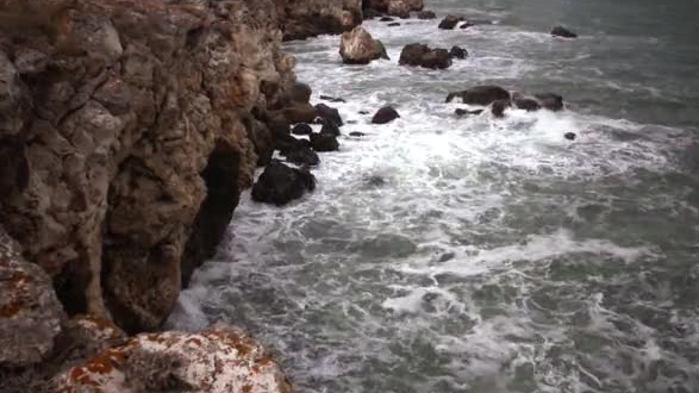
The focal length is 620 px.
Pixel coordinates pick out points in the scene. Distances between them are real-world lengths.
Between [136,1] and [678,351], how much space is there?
11625mm

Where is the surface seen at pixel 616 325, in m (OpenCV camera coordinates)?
(5.29, 2.56, 12.32)

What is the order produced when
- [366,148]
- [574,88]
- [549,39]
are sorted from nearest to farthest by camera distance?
[366,148] → [574,88] → [549,39]

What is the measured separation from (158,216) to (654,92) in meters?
26.0

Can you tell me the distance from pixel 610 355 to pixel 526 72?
2341 cm

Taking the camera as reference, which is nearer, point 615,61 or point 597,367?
point 597,367

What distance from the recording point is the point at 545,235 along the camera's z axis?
52.3ft

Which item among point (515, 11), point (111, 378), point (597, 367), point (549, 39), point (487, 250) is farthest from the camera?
point (515, 11)

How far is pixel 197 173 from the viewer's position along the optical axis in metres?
11.3

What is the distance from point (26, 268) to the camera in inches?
215

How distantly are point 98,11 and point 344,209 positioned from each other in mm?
9670

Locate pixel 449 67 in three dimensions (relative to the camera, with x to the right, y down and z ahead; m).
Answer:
(5.40, -6.97, 33.60)

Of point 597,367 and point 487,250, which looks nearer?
point 597,367

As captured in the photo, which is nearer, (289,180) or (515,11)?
(289,180)

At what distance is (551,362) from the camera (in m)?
11.2

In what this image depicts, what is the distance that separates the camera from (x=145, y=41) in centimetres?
999

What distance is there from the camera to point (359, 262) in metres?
14.7

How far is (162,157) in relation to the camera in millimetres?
10416

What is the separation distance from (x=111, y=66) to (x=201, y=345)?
5.13 metres

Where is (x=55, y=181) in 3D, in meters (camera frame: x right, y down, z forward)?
(-3.68, -0.19, 7.81)

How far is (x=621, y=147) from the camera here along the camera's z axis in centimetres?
2221

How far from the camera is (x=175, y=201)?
34.4ft

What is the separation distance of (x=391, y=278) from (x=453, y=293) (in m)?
1.45
